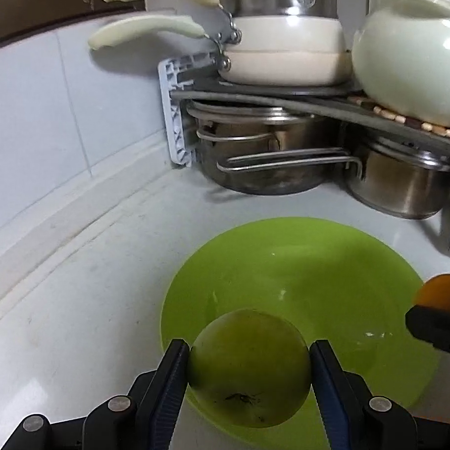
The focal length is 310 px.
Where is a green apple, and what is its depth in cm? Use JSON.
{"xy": [249, 369], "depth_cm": 9.5}
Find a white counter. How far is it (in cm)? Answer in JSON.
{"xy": [4, 328], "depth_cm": 23.2}
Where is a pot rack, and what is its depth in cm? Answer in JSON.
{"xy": [327, 106], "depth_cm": 25.8}
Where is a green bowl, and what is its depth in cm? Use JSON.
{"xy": [302, 274], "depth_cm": 27.1}
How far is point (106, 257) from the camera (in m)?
0.301
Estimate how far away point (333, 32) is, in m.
0.255
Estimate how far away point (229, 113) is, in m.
0.291
